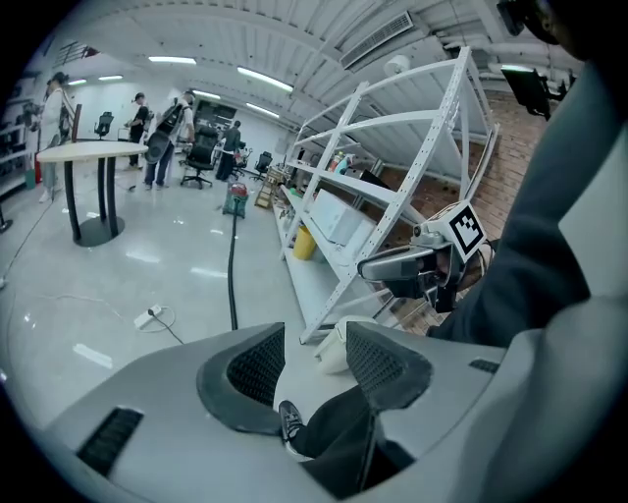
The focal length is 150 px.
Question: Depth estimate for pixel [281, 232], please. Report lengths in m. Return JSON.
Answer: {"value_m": 1.93}

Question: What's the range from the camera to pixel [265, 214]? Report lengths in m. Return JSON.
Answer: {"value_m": 2.70}

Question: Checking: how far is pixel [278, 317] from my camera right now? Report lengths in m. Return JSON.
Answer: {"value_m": 1.04}

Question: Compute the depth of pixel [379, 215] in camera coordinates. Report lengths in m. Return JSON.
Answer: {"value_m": 1.42}

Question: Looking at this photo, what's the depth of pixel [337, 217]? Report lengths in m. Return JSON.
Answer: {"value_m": 0.94}

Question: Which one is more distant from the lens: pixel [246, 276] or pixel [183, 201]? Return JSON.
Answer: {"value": "pixel [183, 201]"}

